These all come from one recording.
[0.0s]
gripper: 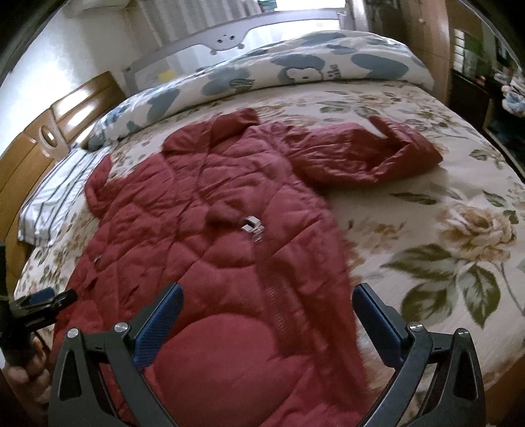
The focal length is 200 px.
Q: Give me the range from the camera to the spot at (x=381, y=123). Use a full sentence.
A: The distance between the camera and the spot at (x=381, y=123) comes out to 11.4 inches.
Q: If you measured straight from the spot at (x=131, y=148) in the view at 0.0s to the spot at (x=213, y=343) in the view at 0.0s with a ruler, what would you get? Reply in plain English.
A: Straight-line distance, the spot at (x=131, y=148) in the view at 0.0s to the spot at (x=213, y=343) in the view at 0.0s: 32.4 inches.
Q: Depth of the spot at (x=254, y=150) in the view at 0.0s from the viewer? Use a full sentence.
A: The distance between the lens and the spot at (x=254, y=150) in the view at 0.0s is 13.3 inches.
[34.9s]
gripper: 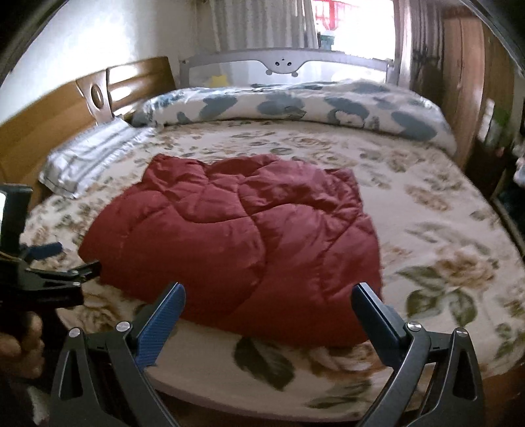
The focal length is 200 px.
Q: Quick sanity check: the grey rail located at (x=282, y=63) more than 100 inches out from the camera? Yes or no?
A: no
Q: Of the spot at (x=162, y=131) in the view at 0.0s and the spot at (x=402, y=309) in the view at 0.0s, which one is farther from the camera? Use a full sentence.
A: Of the spot at (x=402, y=309) in the view at 0.0s and the spot at (x=162, y=131) in the view at 0.0s, the camera is farther from the spot at (x=162, y=131) in the view at 0.0s.
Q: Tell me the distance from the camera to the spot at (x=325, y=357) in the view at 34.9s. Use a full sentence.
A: The spot at (x=325, y=357) in the view at 34.9s is at a depth of 7.2 inches.
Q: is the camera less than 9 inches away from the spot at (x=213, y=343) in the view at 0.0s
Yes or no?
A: yes
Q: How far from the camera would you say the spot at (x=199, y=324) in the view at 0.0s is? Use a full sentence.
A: From the look of it, the spot at (x=199, y=324) in the view at 0.0s is 6.6 inches from the camera.
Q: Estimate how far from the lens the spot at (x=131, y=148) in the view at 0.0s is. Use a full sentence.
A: The distance from the camera to the spot at (x=131, y=148) in the view at 0.0s is 25.6 inches.
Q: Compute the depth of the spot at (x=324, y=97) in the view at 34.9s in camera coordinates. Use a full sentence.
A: The camera is separated from the spot at (x=324, y=97) in the view at 34.9s by 30.3 inches.
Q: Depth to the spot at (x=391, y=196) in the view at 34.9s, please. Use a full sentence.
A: Relative to the camera, the spot at (x=391, y=196) in the view at 34.9s sits at a depth of 16.2 inches.
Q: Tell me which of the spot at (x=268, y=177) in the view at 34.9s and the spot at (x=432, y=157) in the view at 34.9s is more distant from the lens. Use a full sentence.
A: Seen from the camera, of the spot at (x=268, y=177) in the view at 34.9s and the spot at (x=432, y=157) in the view at 34.9s the further one is the spot at (x=432, y=157) in the view at 34.9s.
